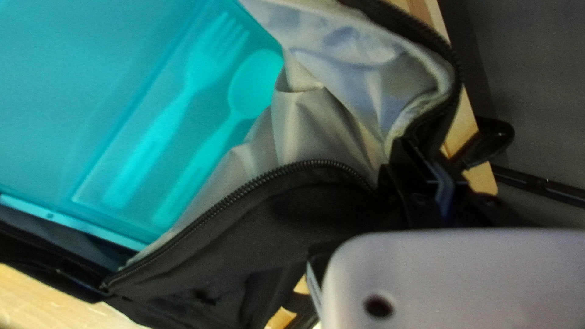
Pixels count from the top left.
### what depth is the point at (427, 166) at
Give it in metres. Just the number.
0.140

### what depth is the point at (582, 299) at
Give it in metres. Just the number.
0.064

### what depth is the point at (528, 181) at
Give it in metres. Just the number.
0.701

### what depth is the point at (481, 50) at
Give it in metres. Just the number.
0.585

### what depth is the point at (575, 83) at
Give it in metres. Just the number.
0.508

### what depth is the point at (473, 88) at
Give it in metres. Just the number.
0.647

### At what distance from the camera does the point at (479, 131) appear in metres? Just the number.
0.507

